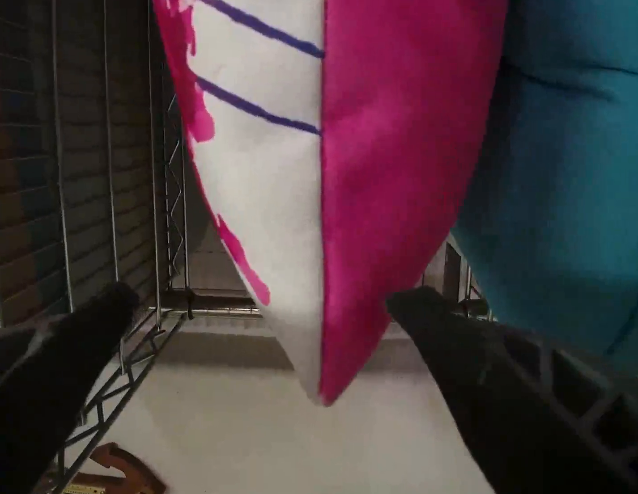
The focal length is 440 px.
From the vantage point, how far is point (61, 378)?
8.0 centimetres

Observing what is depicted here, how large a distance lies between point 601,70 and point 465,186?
0.257 feet

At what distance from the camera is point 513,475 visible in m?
0.075

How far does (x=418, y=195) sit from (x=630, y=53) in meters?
0.106

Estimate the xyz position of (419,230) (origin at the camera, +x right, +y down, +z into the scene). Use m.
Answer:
(0.030, -0.004, 0.130)

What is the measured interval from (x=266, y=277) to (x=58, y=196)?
0.225 meters

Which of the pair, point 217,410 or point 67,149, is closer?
point 67,149

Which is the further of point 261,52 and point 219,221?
point 219,221

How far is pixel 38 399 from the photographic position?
7.3 cm

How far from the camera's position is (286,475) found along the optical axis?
0.653m

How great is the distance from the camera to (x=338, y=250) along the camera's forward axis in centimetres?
11.6

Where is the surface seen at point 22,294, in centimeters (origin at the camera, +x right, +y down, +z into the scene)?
(-17.6, 3.2, 23.8)

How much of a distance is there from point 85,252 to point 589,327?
0.318 meters

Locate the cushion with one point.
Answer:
(381, 64)

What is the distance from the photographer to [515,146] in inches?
8.25

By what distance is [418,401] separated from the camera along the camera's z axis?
2.058ft

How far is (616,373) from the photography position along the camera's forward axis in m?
0.075

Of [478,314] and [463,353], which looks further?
[478,314]
